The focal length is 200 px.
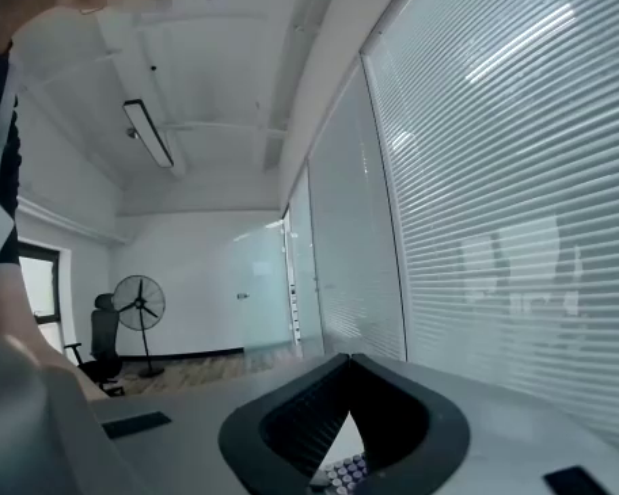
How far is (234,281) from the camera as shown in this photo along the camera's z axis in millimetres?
3229

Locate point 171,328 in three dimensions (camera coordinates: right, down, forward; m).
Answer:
(-2.179, 1.220, 2.914)

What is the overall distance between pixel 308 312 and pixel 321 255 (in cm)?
76.4

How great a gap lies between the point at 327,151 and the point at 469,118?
1083mm

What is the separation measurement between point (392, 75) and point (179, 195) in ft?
12.051

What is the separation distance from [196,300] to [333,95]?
3.219 metres

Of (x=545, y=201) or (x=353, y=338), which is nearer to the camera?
(x=545, y=201)

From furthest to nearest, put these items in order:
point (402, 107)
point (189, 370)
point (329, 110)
1. point (189, 370)
2. point (329, 110)
3. point (402, 107)

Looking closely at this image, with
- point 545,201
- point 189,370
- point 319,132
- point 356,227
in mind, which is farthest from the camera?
point 189,370

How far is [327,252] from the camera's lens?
1.442 m

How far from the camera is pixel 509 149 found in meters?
0.286

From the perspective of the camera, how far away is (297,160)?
7.140 ft

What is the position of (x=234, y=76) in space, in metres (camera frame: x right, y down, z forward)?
(-0.888, -1.792, 1.843)

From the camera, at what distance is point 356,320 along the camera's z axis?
106.8 cm

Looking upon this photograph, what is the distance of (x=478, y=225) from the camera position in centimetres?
38.6

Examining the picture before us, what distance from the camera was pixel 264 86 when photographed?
2.003 meters

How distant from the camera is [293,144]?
236.9cm

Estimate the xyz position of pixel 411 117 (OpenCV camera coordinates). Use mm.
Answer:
(329, -454, 573)

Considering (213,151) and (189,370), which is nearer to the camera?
(189,370)

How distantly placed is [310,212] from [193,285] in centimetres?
241.5

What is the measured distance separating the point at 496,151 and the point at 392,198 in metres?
0.411

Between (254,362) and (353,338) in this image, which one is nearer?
(353,338)

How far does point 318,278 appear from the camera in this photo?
5.549 feet
